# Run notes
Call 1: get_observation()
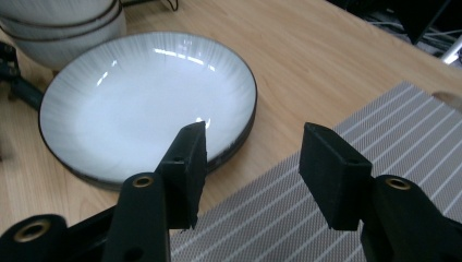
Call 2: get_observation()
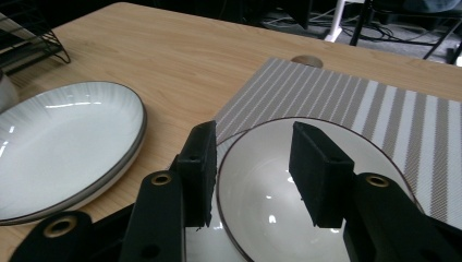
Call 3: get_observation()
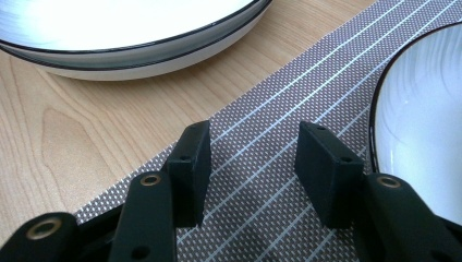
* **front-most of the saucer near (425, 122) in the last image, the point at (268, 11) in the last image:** The saucer near (425, 122) in the last image
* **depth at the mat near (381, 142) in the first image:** 0.241 metres
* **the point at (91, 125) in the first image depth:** 0.218 metres
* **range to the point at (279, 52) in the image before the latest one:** 0.395 metres
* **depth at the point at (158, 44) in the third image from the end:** 0.264 metres
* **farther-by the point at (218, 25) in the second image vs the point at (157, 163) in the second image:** 0.234 metres
